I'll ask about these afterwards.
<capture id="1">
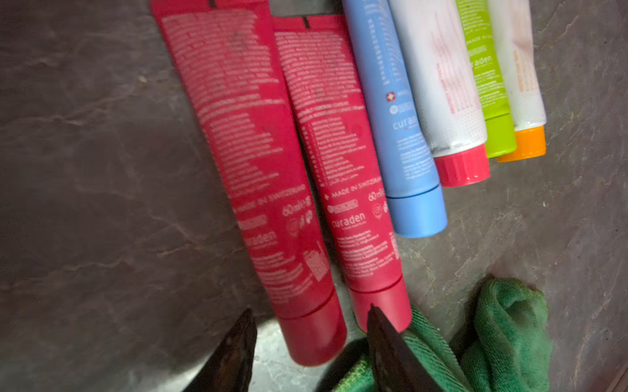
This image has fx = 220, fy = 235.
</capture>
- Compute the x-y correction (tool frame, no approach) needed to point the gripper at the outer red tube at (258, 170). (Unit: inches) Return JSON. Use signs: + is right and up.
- {"right_in": -0.8, "up_in": 2.3}
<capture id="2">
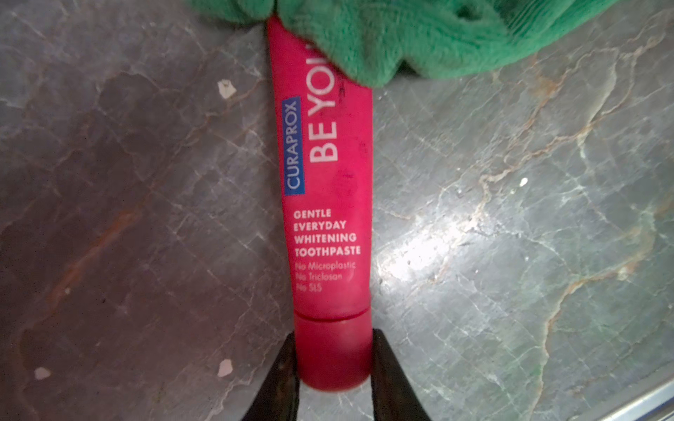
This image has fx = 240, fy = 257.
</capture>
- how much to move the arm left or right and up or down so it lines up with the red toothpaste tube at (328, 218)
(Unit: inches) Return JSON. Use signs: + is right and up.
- {"right_in": -0.1, "up_in": 2.0}
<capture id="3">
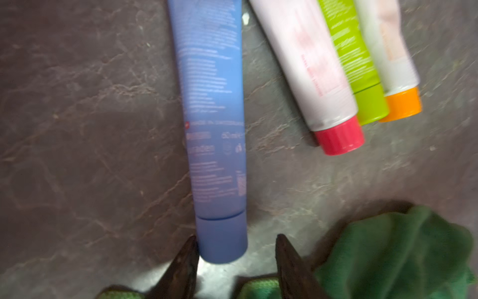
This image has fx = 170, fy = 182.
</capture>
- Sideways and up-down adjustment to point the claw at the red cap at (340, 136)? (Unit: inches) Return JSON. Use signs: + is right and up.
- {"right_in": 2.7, "up_in": 1.8}
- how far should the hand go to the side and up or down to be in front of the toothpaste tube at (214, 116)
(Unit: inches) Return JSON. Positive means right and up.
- {"right_in": -0.5, "up_in": 2.4}
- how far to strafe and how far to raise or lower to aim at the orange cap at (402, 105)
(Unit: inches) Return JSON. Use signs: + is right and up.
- {"right_in": 5.0, "up_in": 2.3}
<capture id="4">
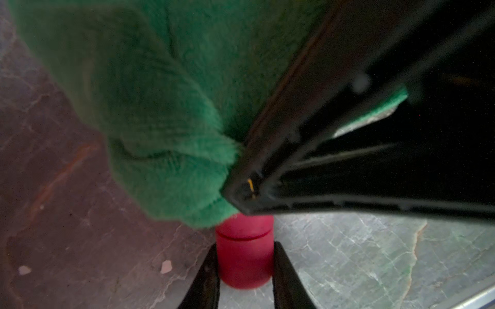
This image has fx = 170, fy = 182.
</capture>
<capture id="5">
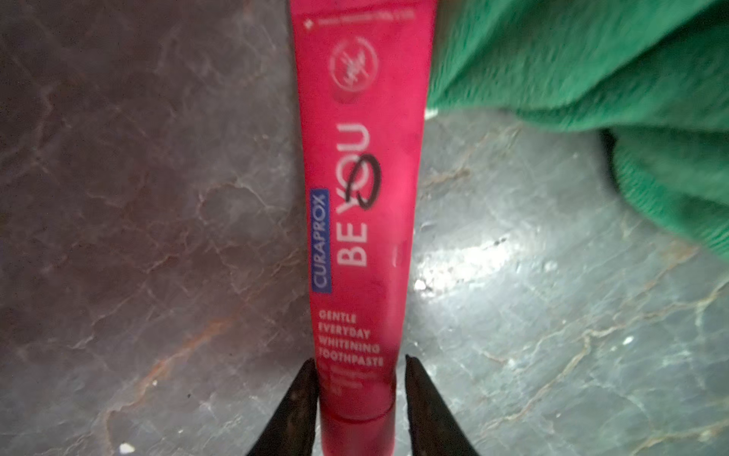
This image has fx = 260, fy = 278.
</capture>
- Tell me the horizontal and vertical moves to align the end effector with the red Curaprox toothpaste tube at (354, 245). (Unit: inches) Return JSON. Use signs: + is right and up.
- {"right_in": -0.1, "up_in": 1.9}
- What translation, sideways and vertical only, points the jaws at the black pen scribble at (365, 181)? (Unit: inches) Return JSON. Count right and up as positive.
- {"right_in": 0.0, "up_in": 2.5}
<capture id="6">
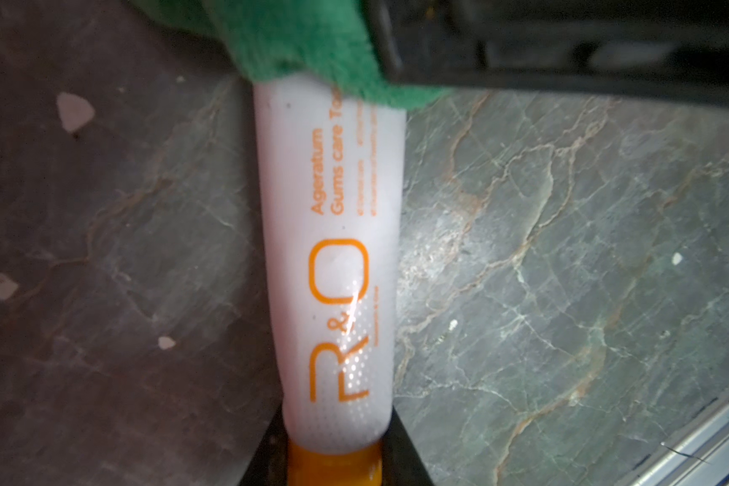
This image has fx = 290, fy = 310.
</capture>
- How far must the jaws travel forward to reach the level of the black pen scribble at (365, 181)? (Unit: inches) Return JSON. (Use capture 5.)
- {"estimate_in": 0.5}
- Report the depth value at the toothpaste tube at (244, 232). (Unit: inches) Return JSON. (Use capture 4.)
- {"estimate_in": 2.9}
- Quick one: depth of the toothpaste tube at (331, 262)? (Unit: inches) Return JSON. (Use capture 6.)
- {"estimate_in": 2.5}
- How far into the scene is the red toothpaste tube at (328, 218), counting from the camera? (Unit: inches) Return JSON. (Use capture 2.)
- {"estimate_in": 3.1}
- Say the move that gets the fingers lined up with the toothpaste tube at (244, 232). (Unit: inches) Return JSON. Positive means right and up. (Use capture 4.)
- {"right_in": 0.0, "up_in": 1.0}
